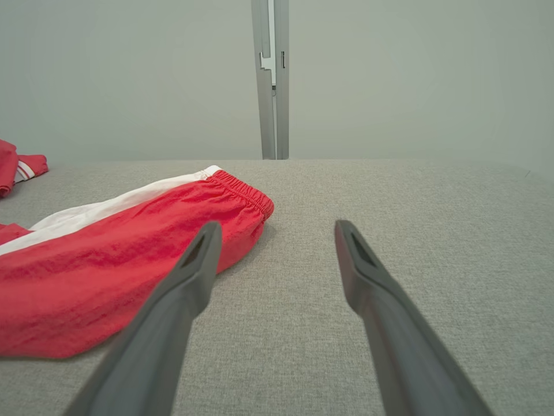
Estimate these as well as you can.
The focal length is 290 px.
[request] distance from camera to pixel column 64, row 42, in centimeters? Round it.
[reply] 65 centimetres.
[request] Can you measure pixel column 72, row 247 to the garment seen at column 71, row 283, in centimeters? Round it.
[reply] 3 centimetres.
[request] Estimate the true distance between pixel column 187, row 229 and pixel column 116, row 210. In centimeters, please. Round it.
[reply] 8 centimetres.
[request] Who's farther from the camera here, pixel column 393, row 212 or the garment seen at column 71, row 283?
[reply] Pixel column 393, row 212.
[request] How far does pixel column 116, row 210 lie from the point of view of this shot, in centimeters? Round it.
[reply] 26 centimetres.
